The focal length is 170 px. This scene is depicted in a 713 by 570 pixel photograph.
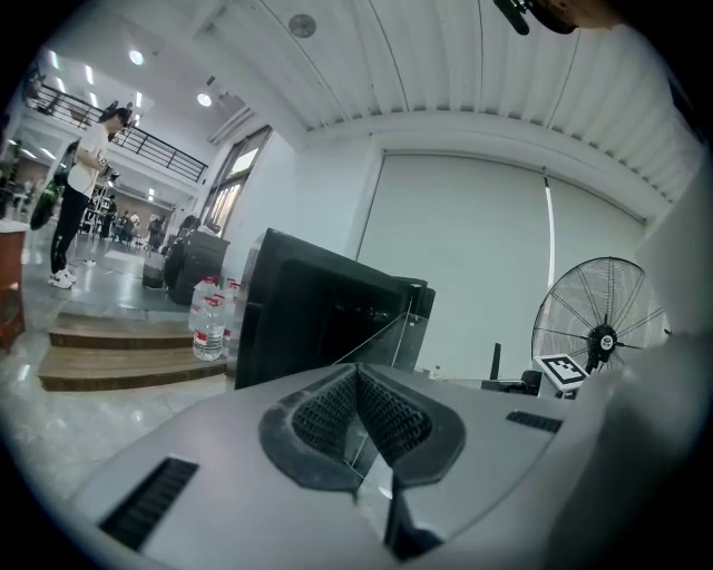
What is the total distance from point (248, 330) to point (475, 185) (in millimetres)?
2119

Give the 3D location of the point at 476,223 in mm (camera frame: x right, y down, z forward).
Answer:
(1128, -569, 1364)

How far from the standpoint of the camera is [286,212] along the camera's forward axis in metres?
2.00

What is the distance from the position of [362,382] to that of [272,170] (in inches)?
130.42

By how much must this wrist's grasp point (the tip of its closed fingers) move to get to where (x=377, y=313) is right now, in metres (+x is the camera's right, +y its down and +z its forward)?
(0.049, 0.036, 0.376)

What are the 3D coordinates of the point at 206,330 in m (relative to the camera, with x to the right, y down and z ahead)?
(-1.284, 0.403, 1.124)

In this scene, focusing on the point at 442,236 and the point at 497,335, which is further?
the point at 442,236

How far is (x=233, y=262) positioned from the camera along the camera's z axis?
2343 mm

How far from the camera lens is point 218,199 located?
12.536 feet

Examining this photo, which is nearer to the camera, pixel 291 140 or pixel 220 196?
pixel 291 140

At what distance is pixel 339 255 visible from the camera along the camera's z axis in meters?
0.32

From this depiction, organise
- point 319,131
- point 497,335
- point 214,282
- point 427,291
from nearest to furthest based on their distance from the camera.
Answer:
point 427,291 → point 497,335 → point 214,282 → point 319,131

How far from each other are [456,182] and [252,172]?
351.2cm

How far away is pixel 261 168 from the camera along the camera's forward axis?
2531 millimetres

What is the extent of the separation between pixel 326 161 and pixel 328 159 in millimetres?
39

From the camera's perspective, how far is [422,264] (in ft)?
4.97

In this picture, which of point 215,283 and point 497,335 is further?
point 215,283

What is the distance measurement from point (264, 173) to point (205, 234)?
5.162 feet

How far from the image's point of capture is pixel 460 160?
148.4cm

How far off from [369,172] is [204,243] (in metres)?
2.17

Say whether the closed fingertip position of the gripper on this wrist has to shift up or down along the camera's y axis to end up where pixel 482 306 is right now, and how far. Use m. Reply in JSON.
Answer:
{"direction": "down", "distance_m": 0.154}

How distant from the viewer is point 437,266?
4.793 feet

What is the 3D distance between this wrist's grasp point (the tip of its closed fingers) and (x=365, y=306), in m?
0.40

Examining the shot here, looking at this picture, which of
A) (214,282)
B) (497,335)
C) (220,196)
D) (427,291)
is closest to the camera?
(427,291)

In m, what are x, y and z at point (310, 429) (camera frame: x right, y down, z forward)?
(-0.023, 0.070, 0.064)

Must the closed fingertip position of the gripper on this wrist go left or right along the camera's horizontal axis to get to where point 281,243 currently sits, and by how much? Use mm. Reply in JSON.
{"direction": "left", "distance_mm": 131}

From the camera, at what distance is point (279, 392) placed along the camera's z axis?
0.234ft
